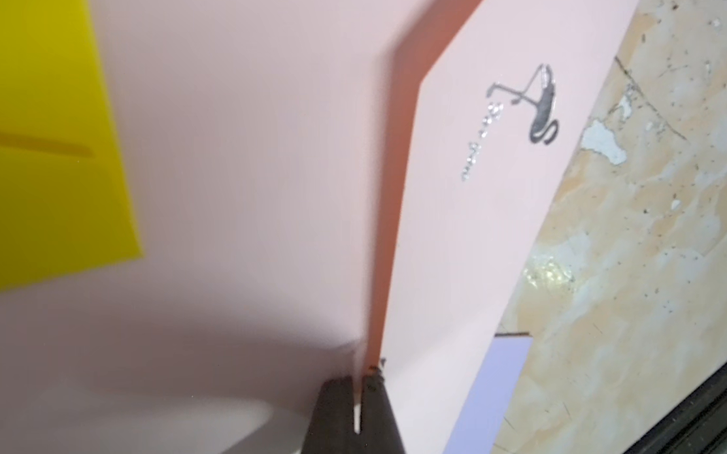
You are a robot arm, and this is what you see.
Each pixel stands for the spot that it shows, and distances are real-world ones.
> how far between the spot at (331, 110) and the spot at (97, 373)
I get 0.057 m.
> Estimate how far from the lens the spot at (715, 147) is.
It's roughly 0.148 m from the lens.
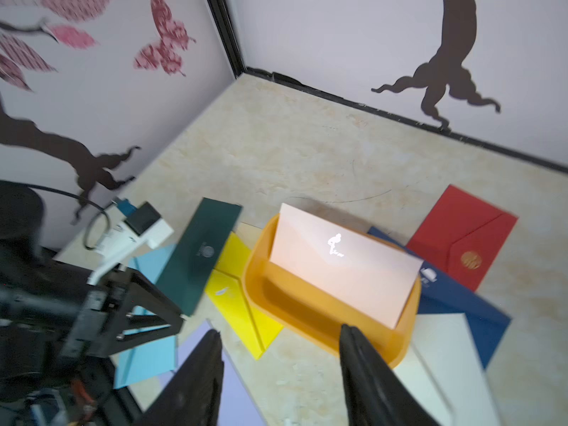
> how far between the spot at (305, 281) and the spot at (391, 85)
I get 0.456 m.
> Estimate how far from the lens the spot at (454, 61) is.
It's roughly 0.445 m from the lens.
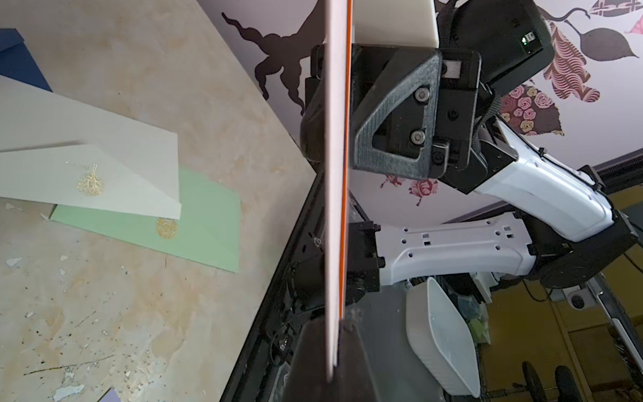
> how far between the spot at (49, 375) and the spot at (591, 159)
I get 0.864 m.
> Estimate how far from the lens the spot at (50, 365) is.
It's roughly 0.306 m from the lens.
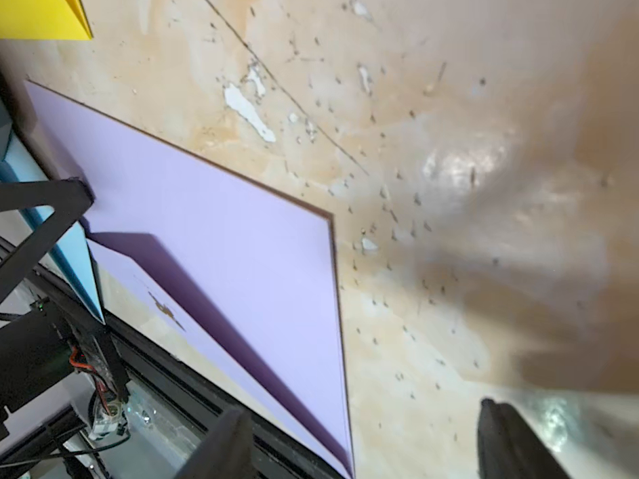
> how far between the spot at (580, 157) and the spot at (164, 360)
I get 0.278 m.
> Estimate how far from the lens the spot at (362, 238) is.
It's roughly 0.116 m from the lens.
